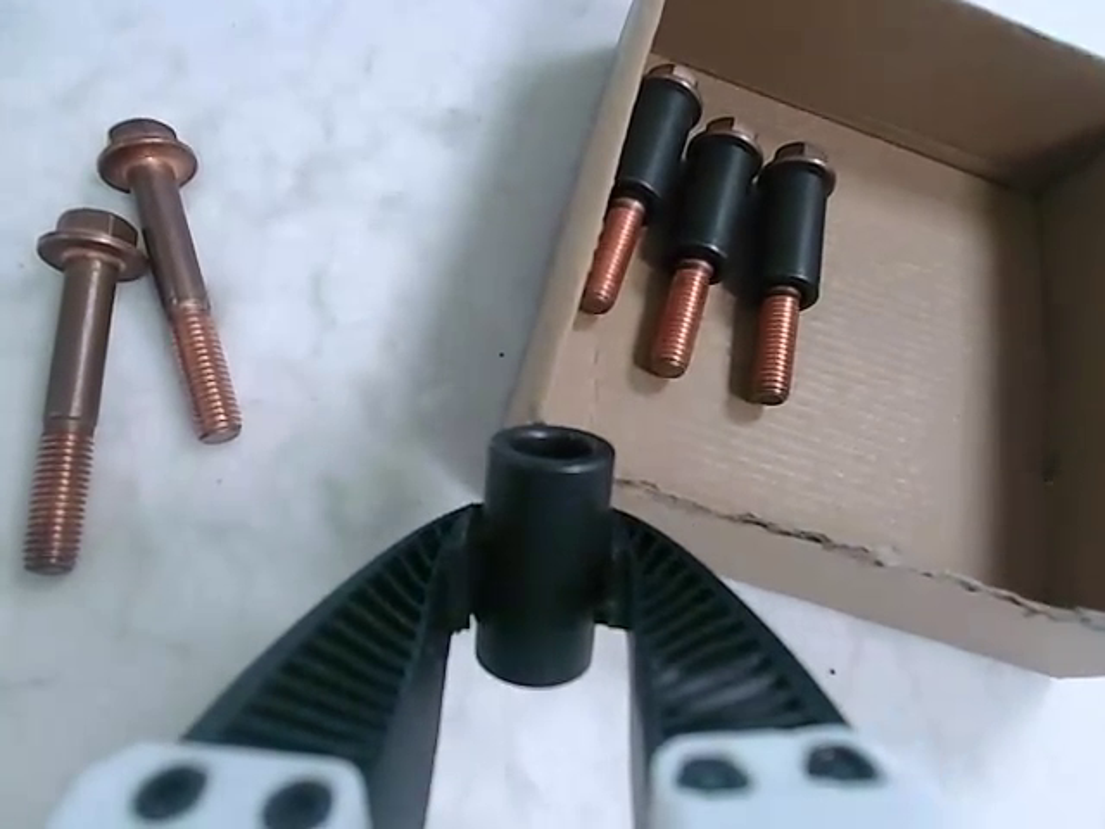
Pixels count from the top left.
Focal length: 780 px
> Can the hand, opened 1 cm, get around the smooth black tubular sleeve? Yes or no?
no
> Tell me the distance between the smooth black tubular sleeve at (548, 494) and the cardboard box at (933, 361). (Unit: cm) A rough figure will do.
15
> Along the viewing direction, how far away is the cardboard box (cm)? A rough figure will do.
22
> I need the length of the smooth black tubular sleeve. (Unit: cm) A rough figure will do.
4
